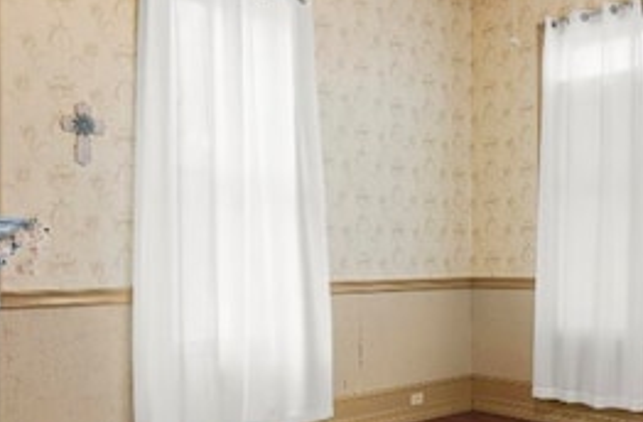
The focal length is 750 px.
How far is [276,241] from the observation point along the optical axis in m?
4.56

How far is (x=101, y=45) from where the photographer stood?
4144mm

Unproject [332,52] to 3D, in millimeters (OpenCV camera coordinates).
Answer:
(92, -1020, 5183)

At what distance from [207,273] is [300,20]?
5.65ft

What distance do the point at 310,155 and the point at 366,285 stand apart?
41.1 inches

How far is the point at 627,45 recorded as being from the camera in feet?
16.0

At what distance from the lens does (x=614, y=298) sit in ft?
15.5

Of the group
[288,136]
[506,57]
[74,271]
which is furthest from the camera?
[506,57]

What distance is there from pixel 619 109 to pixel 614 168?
377mm

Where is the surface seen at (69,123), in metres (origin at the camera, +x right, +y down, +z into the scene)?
(-1.24, -0.41, 3.99)

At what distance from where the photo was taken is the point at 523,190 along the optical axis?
18.2 ft

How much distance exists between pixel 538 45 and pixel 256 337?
2954 millimetres

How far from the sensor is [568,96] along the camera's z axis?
5.16 meters

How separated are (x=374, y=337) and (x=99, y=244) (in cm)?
206

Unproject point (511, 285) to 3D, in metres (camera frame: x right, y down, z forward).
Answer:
(1.45, 0.57, 5.58)

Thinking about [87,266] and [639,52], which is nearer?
[87,266]

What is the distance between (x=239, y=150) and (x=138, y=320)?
1.11 metres

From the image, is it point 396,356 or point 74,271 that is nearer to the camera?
point 74,271

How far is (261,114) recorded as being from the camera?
458cm

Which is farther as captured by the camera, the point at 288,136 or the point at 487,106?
the point at 487,106

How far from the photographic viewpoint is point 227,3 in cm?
454

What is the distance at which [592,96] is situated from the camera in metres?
5.02

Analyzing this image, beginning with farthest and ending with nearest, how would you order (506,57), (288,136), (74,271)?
1. (506,57)
2. (288,136)
3. (74,271)
